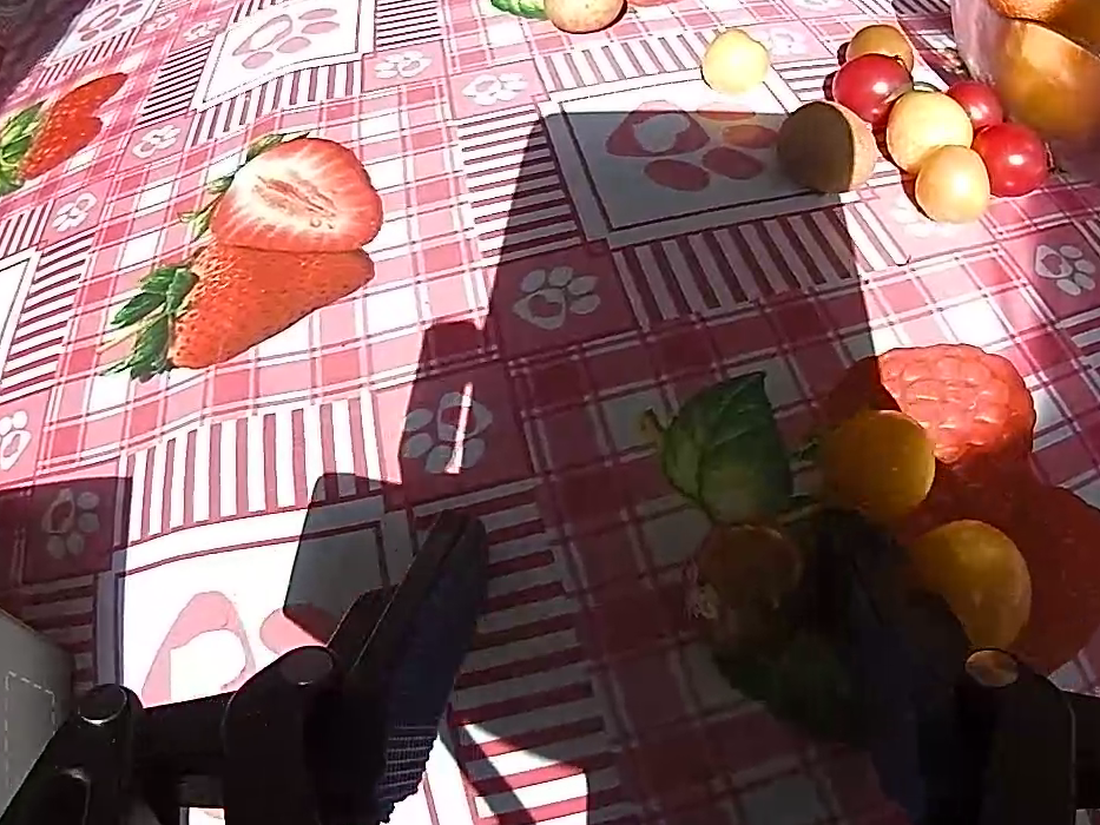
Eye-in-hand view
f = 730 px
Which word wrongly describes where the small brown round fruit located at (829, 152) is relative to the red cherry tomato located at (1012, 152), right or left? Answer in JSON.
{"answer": "right"}
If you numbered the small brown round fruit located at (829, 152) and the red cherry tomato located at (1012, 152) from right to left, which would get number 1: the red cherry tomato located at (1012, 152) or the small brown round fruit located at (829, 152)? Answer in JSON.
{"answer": "the red cherry tomato"}
